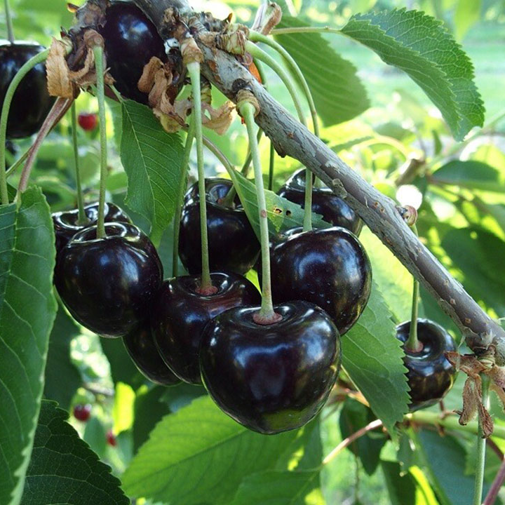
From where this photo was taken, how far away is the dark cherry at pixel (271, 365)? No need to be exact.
Approximately 0.18 metres.
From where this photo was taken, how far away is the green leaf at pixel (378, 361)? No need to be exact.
Approximately 0.21 metres.
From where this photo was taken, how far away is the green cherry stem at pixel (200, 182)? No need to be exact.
Approximately 0.20 metres.
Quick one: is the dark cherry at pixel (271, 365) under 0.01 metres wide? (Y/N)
N.
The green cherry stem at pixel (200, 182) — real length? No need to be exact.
Approximately 0.04 metres.
